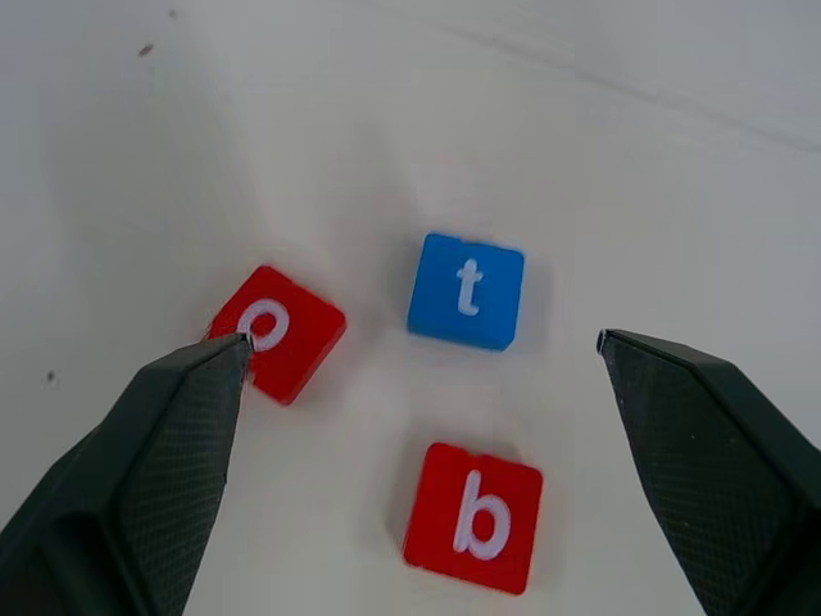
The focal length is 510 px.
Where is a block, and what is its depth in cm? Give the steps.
Pixel: (295, 327)
Opposite edges: (231, 298), (319, 364)
Size in the image = sqrt((319 - 231)**2 + (364 - 298)**2) = 110 px
Actual size ~ 3.3 cm
Distance = focal length * actual size / size in the image = 510 * 3.3 / 110 = 15.3 cm
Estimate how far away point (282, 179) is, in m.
0.183
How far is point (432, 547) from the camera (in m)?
0.126
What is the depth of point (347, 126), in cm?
19.5
